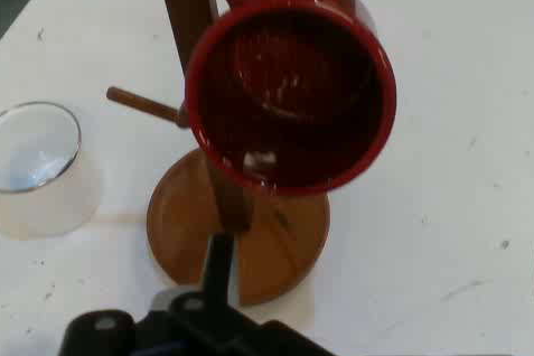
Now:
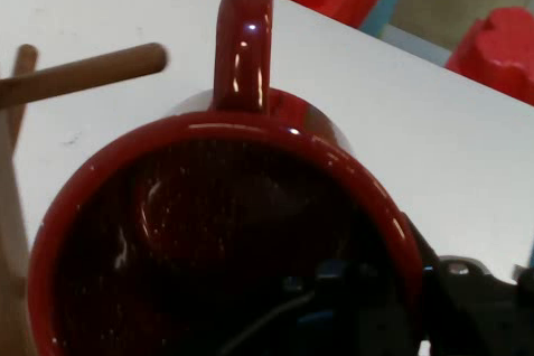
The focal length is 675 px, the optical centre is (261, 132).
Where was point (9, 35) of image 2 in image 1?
out of view
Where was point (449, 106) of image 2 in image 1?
out of view
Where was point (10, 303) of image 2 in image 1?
hidden
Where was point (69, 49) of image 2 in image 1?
out of view
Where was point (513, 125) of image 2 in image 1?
out of view
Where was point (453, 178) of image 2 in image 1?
out of view
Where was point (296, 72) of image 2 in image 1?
out of view
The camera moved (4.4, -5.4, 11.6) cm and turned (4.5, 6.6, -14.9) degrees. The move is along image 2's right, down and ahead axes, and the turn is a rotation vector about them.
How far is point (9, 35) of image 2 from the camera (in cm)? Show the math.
Match in image 1: out of view, so can't triangulate
Depth ≈ 62.5 cm
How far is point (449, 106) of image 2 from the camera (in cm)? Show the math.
Match in image 1: out of view, so can't triangulate
Depth ≈ 64.5 cm
